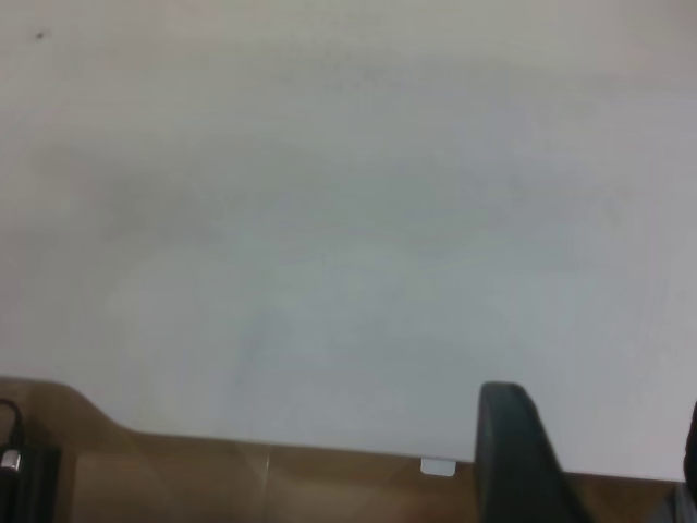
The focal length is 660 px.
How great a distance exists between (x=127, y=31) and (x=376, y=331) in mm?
285

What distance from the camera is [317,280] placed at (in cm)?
42.5

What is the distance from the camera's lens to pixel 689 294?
0.42 meters

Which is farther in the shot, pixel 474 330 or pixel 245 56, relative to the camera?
pixel 245 56

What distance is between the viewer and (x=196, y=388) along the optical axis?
405 mm

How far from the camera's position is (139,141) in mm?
458

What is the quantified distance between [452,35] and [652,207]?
0.599ft

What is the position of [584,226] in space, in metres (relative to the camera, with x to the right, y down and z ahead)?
(0.157, -0.027, 0.432)

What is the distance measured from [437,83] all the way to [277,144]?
0.12 meters

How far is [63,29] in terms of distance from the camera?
486 millimetres

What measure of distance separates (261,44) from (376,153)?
119mm

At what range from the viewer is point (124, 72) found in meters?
0.47

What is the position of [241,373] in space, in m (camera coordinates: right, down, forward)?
(-0.062, 0.065, 0.408)

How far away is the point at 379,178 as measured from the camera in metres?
0.45

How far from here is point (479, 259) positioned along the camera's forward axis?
0.43m

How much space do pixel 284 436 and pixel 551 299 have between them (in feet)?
0.61

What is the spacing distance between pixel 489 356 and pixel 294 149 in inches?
7.42

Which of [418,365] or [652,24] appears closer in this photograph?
[418,365]

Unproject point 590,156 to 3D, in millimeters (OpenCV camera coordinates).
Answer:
(166, -74, 447)

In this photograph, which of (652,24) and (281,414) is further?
(652,24)

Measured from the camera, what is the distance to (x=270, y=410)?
0.40m
